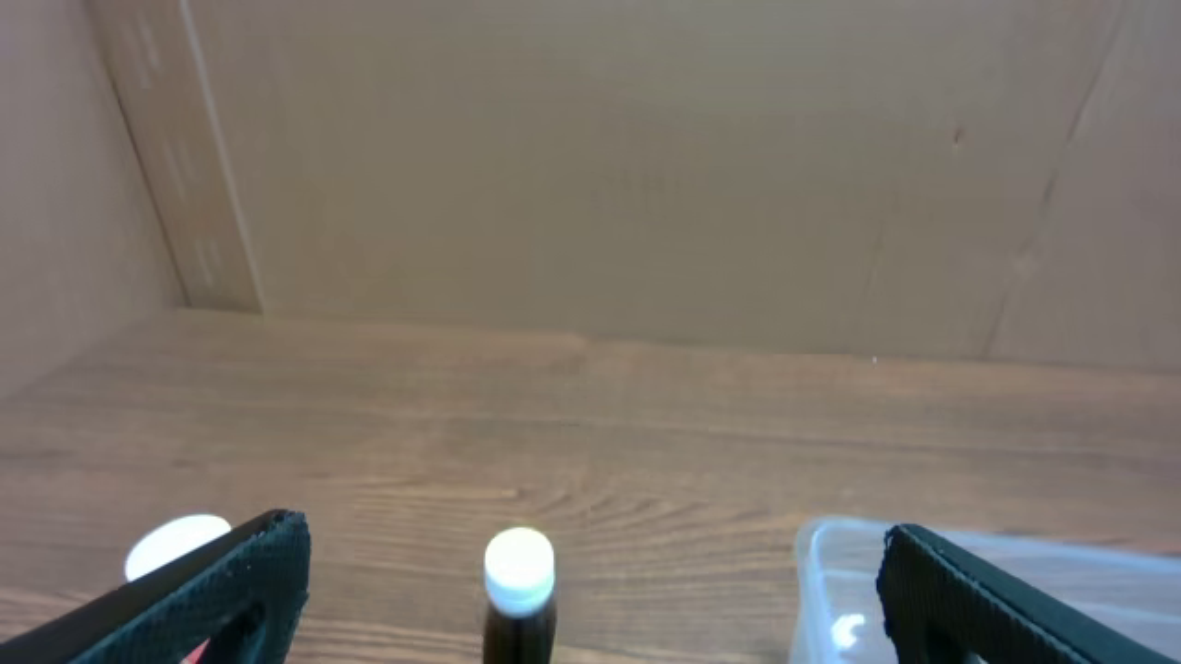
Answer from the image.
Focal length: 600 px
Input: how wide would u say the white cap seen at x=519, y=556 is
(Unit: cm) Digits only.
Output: 2.8
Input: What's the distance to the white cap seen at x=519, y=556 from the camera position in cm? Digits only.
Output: 25.6
